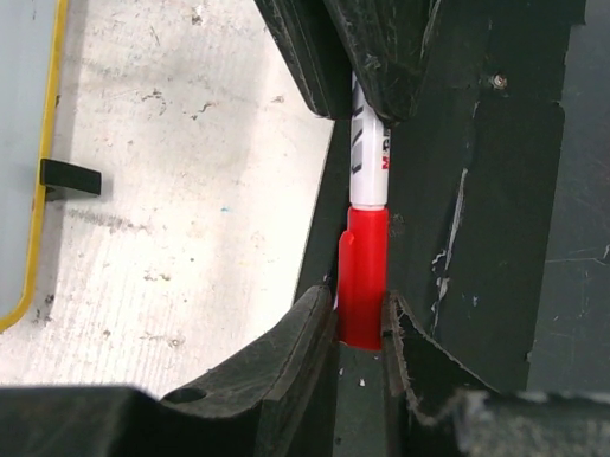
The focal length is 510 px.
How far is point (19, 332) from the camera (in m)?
0.264
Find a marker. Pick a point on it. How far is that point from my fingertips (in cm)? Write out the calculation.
Where the fingertips would meet: at (356, 299), depth ≈ 14.9 cm
Marker: at (364, 239), depth ≈ 13.6 cm
Ahead = object depth - fingertip depth = 13.6 - 14.9 = -1.3 cm
Right of the fingertips ≈ 0.3 cm
Down from the fingertips ≈ -1.7 cm
Straight-line distance = √(ahead² + right² + down²) = √((-1.3)² + 0.3² + (-1.7)²) = 2.2 cm
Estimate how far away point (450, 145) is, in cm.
34.5
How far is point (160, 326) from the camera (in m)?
0.283
